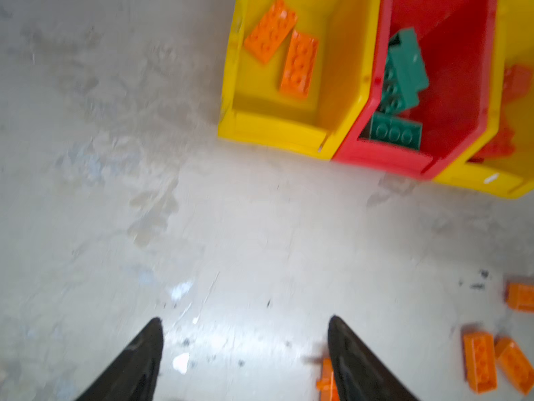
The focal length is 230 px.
Prompt: Which side of the red container at (x=452, y=24) do I nudge, left or right, so it ends up closer to the middle of the image?
Response: Right

Prompt: To bring the orange brick at (x=477, y=342) to the middle of the view, should the viewport pan left or right?
Response: Right

